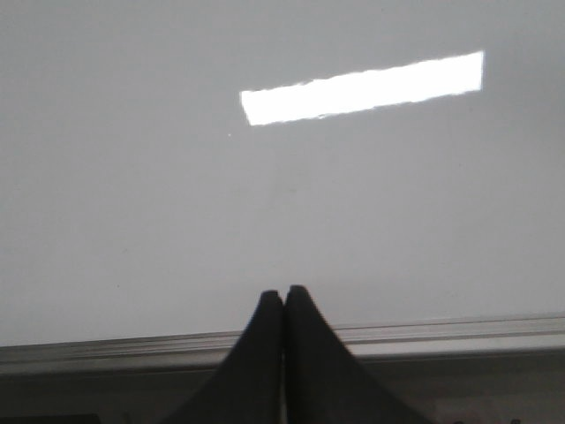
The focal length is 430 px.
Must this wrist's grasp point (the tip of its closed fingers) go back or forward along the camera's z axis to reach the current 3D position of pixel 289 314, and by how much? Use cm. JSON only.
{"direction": "back", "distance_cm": 1.9}

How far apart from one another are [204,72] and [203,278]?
5.56 inches

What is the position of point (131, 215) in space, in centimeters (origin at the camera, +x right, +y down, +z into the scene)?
(-10.4, 0.8, 29.2)

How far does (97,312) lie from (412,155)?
0.227 m

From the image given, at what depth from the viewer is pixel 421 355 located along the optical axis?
0.248m

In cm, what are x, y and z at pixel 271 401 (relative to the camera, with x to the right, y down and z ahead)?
(-0.2, 3.0, 6.7)

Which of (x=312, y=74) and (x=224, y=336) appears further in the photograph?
(x=312, y=74)

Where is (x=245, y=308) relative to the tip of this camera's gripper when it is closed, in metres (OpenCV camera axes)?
(-0.026, 0.035, 0.155)

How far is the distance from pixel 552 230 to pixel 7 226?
1.163 feet

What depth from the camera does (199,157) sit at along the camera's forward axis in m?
0.293

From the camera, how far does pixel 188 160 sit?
0.293m

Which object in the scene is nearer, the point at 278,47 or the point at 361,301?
the point at 361,301

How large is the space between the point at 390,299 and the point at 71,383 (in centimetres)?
21.1

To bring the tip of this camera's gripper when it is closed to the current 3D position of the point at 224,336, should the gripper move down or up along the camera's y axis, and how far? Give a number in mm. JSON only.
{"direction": "down", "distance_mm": 50}

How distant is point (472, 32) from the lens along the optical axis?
283mm

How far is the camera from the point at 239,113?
294mm

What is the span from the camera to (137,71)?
308 mm

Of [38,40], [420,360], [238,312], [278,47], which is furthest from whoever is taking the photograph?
[38,40]

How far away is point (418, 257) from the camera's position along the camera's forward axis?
264 mm

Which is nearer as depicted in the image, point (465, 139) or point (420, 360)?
point (420, 360)

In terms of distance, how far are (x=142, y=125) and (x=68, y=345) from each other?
0.498 feet

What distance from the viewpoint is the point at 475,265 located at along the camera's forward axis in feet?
0.848

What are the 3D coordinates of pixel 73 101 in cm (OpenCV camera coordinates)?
(-15.2, -7.3, 31.2)

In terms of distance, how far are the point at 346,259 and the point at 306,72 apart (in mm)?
127

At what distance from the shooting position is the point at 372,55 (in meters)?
0.288

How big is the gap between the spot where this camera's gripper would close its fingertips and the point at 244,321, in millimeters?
161

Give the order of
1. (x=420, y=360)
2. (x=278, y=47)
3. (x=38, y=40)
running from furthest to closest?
(x=38, y=40) → (x=278, y=47) → (x=420, y=360)
